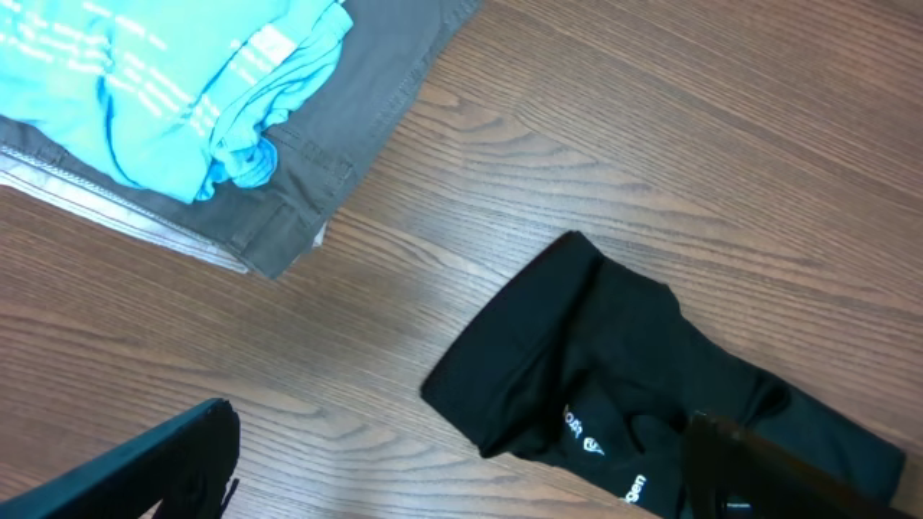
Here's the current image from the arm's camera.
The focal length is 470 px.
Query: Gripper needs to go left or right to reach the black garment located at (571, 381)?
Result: Going by the photo, right.
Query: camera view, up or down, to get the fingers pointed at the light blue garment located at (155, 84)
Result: The answer is up.
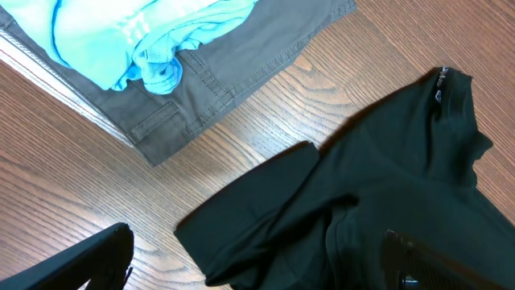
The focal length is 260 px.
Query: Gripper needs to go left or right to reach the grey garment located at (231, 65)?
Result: Going by the photo, left.
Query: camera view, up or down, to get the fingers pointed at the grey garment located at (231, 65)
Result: The answer is up.
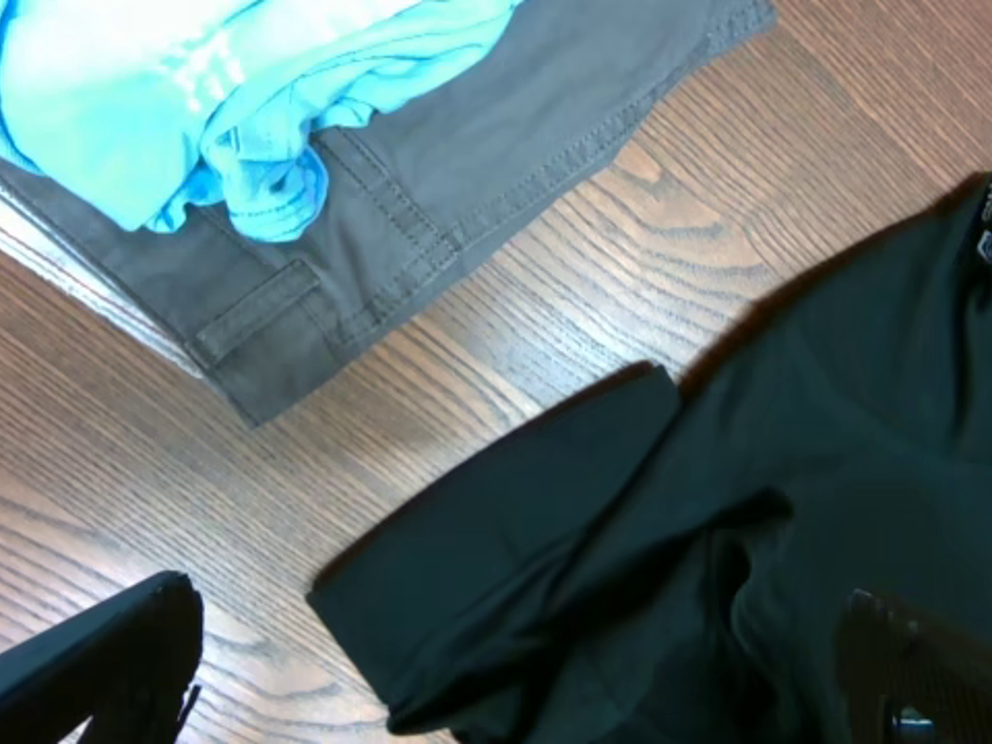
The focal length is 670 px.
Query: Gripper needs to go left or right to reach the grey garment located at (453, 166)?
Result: Going by the photo, left.
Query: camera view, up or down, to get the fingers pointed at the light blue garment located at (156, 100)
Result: The answer is up.
